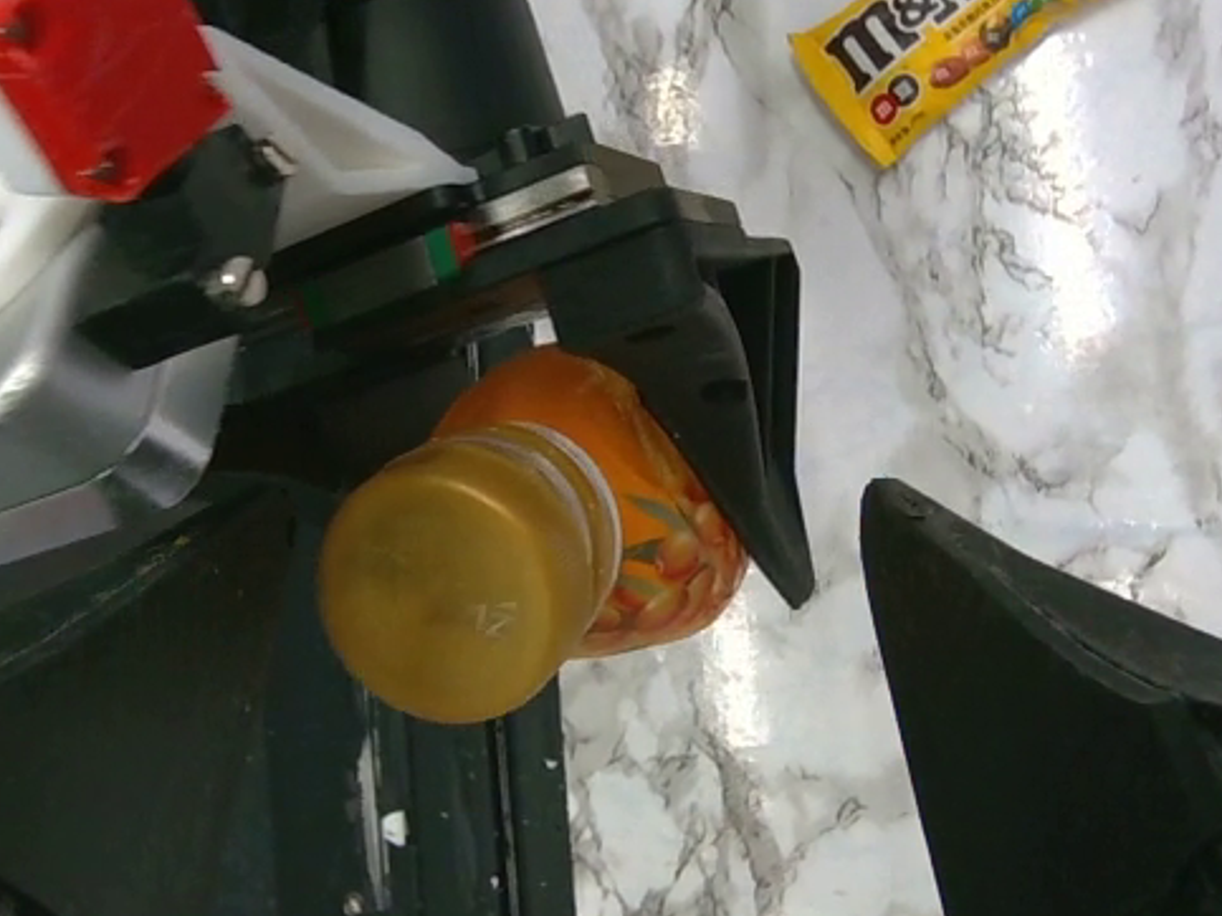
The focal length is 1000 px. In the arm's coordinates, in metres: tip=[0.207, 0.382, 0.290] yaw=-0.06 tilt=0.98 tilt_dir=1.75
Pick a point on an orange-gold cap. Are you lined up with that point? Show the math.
Orange-gold cap: pixel (459, 570)
Spot straight below the gripper: (573, 503)
Gap right in the picture ~ -0.012 m
Gap up in the picture ~ -0.009 m
Picture right, in the arm's axes = (cos(yaw), sin(yaw)) = (cos(-0.06), sin(-0.06)) = (0.998, -0.060)
Picture up, in the arm's axes = (-sin(yaw), cos(yaw)) = (0.060, 0.998)
Move = gap right * picture right + gap up * picture up = -0.012 * (0.998, -0.060) + (-0.009) * (0.060, 0.998) = (-0.013, -0.008) m
New position = tip + move = (0.207, 0.382) + (-0.013, -0.008) = (0.194, 0.374) m
Distance to move = sqrt((-0.013)**2 + (-0.008)**2) = 0.015 m
Lined up (within 0.02 m)? 0.015 < 0.02, so yes
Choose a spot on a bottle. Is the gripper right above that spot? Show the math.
Bottle: pixel (547, 532)
Spot straight below the gripper: (573, 503)
Gap right in the picture ~ 0.000 m
Gap up in the picture ~ -0.004 m
Picture right, in the arm's axes = (cos(yaw), sin(yaw)) = (cos(-0.06), sin(-0.06)) = (0.998, -0.060)
Picture up, in the arm's axes = (-sin(yaw), cos(yaw)) = (0.060, 0.998)
Move = gap right * picture right + gap up * picture up = 0.000 * (0.998, -0.060) + (-0.004) * (0.060, 0.998) = (0.000, -0.004) m
New position = tip + move = (0.207, 0.382) + (0.000, -0.004) = (0.207, 0.378) m
Distance to move = sqrt(0.000**2 + (-0.004)**2) = 0.004 m
Lined up (within 0.02 m)? 0.004 < 0.02, so yes
